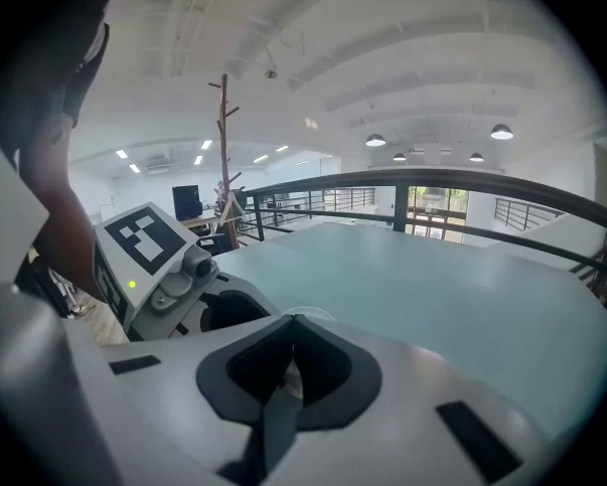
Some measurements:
Which is the far one, the spot at (401, 268) or the spot at (212, 304)? -> It would be the spot at (401, 268).
Is the spot at (386, 184) nearer to the point the photo was taken from than the spot at (390, 250)? (yes/no) -> No.
I'd like to know which is nearer the camera: the spot at (403, 315) or the spot at (403, 287). -> The spot at (403, 315) is nearer.
camera to the spot at (365, 259) distance pls
In cm, please. -> The spot at (365, 259) sits about 41 cm away.
If I drew a straight line from the spot at (403, 287) to the spot at (390, 250), how long would it be? In cm, please. -> 20 cm
If I drew a straight line from the spot at (365, 259) to the spot at (403, 315), how long would it be? In cm, please. -> I get 21 cm.
